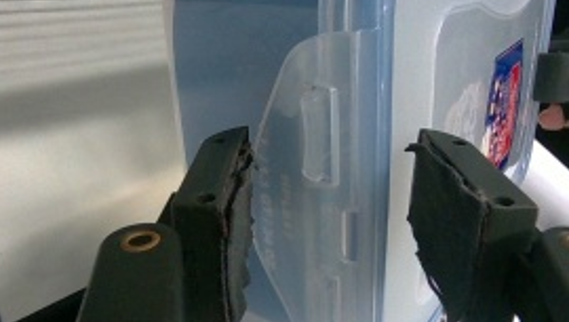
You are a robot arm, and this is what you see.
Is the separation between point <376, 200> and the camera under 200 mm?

yes

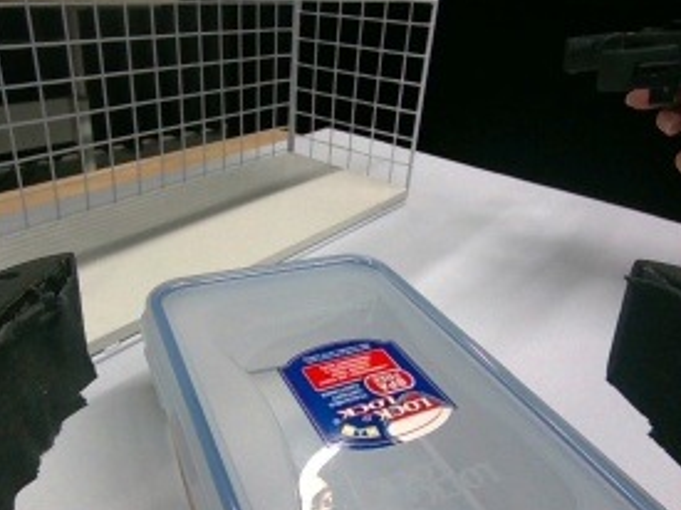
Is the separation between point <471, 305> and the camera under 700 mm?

yes

